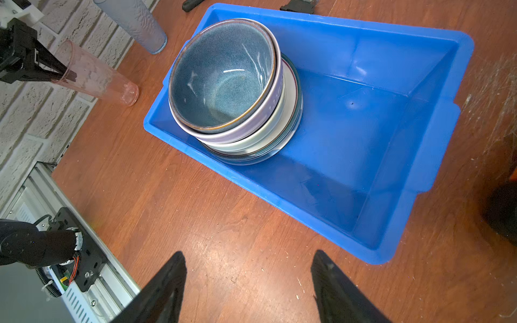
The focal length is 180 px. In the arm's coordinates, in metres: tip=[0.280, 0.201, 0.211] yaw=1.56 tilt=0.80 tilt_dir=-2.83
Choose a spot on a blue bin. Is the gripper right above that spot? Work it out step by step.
Blue bin: pixel (335, 25)
Going straight down, the gripper lands at: (287, 229)
Offset right in the picture: about 0.090 m
Offset up in the picture: about 0.244 m
Picture right, in the arm's axes = (cos(yaw), sin(yaw)) = (cos(1.56), sin(1.56)) = (0.011, 1.000)
Picture up, in the arm's axes = (-sin(yaw), cos(yaw)) = (-1.000, 0.011)
Move = offset right * picture right + offset up * picture up = 0.090 * (0.011, 1.000) + 0.244 * (-1.000, 0.011) = (-0.243, 0.093) m
Goal = tip + move = (0.280, 0.201) + (-0.243, 0.093) = (0.037, 0.294) m
Distance to move = sqrt((-0.243)^2 + 0.093^2) = 0.260 m
Lined up (within 0.02 m)? 0.260 >= 0.02, so no
